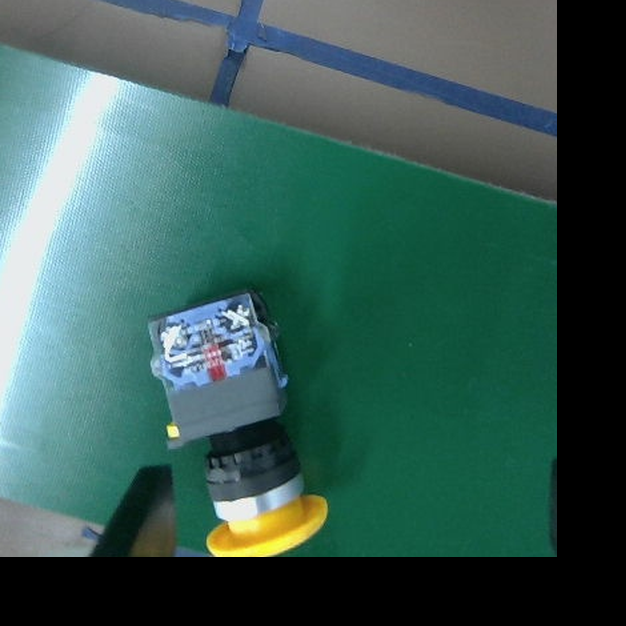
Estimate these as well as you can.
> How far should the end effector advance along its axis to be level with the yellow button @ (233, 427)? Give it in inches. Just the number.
1.3
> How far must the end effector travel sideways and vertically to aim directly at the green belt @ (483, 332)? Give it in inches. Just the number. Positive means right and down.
[+1.8, -1.0]
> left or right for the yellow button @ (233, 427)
left
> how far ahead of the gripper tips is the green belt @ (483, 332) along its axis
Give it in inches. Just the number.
2.2
